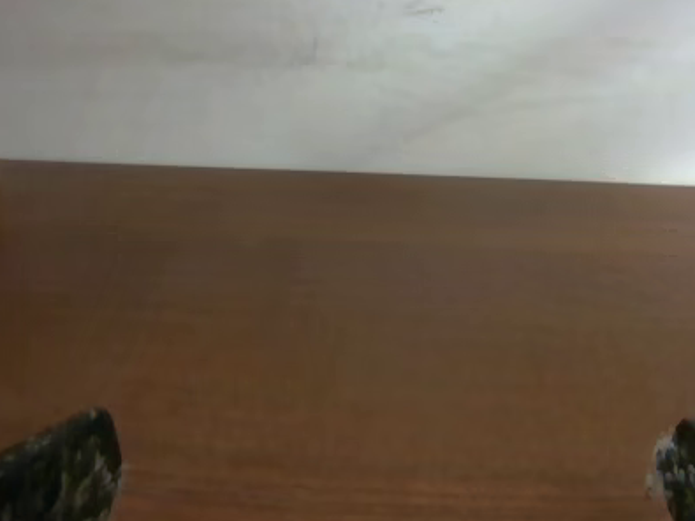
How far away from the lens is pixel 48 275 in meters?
0.49

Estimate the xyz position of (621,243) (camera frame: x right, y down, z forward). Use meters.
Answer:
(0.243, -0.015, 0.484)

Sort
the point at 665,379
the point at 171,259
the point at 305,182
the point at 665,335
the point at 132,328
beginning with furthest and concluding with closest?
the point at 305,182
the point at 171,259
the point at 132,328
the point at 665,335
the point at 665,379

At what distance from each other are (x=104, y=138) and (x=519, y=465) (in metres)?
0.59

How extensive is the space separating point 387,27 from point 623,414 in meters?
0.42

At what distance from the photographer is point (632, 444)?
303 millimetres

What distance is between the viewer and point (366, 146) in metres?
0.63

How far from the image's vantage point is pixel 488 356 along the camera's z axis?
1.223ft

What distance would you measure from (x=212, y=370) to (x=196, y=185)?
0.30 metres

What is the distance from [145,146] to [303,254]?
300mm

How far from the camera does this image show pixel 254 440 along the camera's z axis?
32.7 centimetres

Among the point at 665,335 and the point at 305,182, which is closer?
the point at 665,335

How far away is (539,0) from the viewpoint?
518mm

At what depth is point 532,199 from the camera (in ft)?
1.85

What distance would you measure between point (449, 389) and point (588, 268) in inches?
7.35

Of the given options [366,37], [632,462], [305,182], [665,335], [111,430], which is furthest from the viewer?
[305,182]

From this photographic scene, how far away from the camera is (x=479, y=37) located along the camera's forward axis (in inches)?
21.54

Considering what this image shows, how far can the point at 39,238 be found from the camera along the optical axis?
54.5 centimetres

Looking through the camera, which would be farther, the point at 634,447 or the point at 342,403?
the point at 342,403

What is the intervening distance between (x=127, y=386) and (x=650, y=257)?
411 millimetres

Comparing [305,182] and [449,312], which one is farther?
[305,182]

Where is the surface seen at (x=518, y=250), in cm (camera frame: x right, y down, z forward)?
(14.8, -0.8, 48.2)

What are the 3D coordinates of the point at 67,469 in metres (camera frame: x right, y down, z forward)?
(-0.039, 0.029, 0.084)
